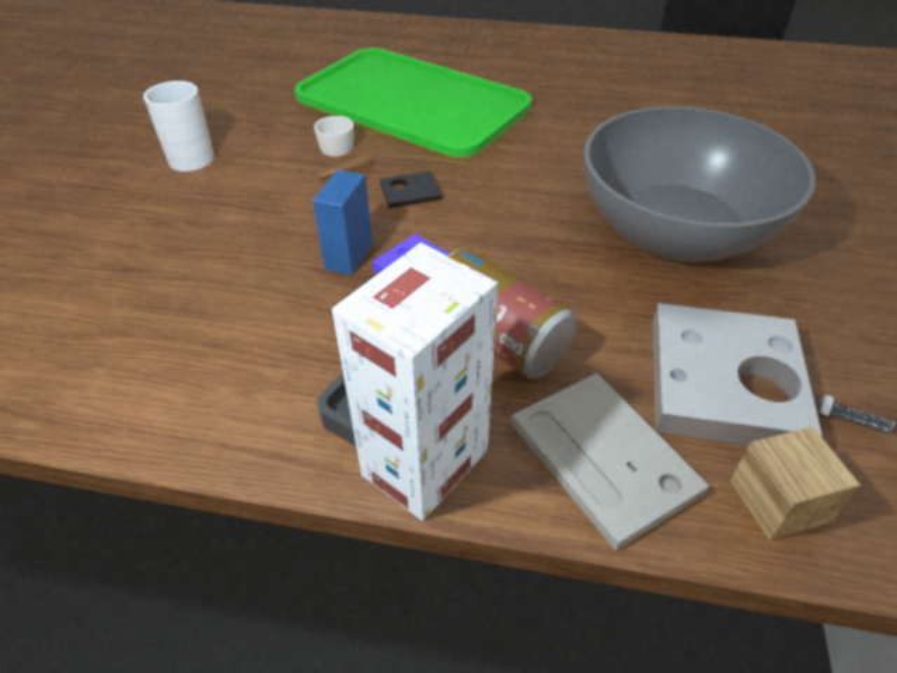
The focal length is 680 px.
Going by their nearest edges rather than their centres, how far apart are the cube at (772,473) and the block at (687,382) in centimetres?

1.4 cm.

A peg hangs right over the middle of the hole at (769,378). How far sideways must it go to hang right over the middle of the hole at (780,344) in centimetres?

4.4 cm.

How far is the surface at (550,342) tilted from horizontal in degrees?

89°.

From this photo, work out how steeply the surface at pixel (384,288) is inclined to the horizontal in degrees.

0°.

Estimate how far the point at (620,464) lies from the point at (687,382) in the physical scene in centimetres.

9.5 cm.

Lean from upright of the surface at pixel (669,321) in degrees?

90°.

